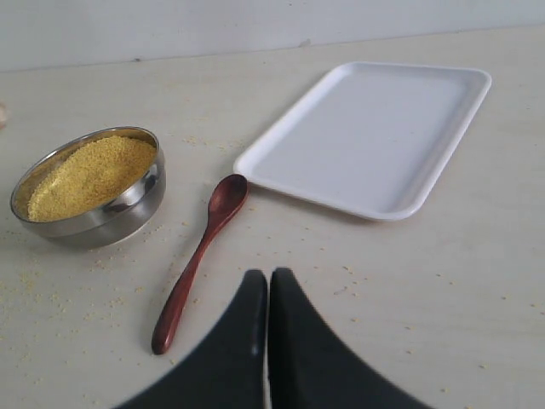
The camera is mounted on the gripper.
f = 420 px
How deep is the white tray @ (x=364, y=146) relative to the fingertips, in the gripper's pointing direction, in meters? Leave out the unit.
0.317

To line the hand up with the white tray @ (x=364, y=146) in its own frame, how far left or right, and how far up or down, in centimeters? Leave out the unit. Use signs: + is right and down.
(+10.0, +4.1)

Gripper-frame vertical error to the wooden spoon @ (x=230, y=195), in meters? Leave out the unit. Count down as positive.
+0.078

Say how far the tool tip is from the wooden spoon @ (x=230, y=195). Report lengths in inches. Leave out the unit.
11.4

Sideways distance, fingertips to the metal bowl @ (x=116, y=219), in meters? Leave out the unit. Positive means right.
-0.128

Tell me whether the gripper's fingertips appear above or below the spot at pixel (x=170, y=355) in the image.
above

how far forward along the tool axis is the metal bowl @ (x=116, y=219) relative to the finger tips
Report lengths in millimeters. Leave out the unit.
225

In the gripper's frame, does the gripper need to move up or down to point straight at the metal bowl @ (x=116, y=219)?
down

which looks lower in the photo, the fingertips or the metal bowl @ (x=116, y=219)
the fingertips

